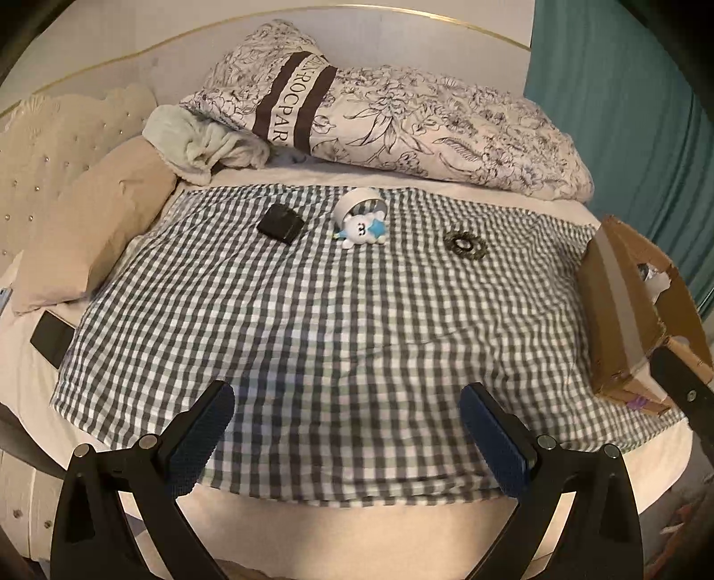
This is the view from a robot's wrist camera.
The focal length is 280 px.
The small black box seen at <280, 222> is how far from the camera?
~40.5 centimeters.
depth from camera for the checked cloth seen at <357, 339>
~30.3 centimeters.
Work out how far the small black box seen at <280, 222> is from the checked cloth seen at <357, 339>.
~22.7 centimeters.
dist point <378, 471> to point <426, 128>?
~62.0 centimeters.
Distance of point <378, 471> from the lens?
~20.3 centimeters.
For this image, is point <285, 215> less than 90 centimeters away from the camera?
Yes.
